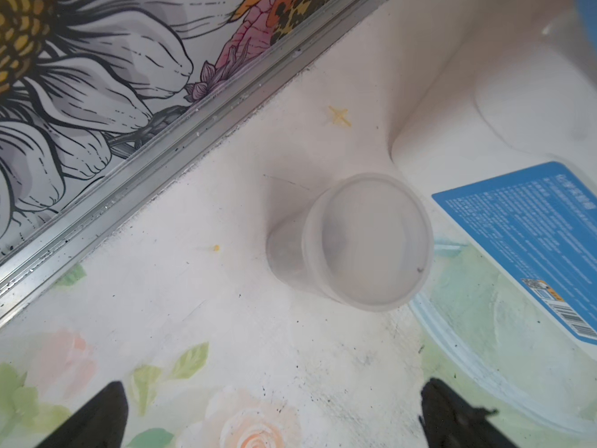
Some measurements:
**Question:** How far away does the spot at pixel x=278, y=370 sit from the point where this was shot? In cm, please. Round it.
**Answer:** 23

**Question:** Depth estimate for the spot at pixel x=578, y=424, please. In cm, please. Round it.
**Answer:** 29

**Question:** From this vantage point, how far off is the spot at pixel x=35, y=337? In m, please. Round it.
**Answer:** 0.19

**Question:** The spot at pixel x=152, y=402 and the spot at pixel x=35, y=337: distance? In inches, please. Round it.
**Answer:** 3

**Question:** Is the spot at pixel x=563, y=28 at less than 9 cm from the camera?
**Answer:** No.

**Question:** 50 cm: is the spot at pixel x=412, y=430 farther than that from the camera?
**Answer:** No.

